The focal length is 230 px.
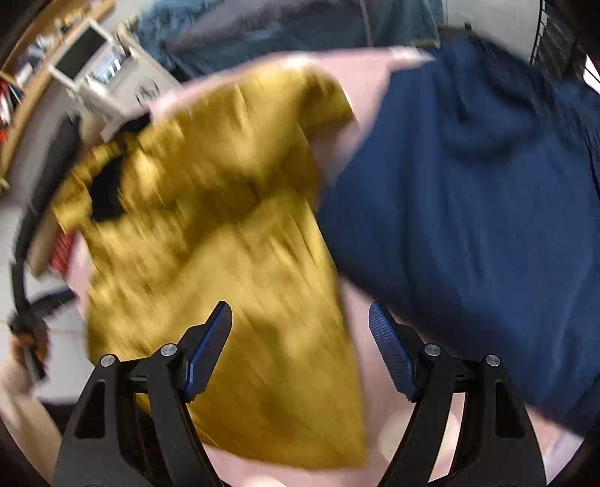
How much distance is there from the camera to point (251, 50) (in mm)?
826

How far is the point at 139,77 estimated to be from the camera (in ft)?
2.487

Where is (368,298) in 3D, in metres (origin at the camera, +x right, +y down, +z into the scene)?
(0.058, 0.044, 0.180)

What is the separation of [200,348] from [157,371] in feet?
0.068

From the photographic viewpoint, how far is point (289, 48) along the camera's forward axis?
2.380ft

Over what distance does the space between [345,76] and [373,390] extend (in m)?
0.376

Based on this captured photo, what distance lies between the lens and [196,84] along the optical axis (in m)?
0.464

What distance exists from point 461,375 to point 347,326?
12.4cm

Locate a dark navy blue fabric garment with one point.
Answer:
(468, 187)

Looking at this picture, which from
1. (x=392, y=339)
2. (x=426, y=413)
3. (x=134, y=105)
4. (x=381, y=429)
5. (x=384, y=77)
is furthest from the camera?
(x=134, y=105)

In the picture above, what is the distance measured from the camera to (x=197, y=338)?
8.2 centimetres

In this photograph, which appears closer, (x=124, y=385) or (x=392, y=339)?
(x=124, y=385)

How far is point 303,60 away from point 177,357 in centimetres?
46.4

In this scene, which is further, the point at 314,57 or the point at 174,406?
the point at 314,57

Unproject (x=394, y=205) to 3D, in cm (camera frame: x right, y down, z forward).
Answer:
(6.8, -2.8, 15.1)

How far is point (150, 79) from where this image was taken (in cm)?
81.9

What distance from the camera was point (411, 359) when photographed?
0.069 m

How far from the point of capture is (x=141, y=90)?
0.812 metres
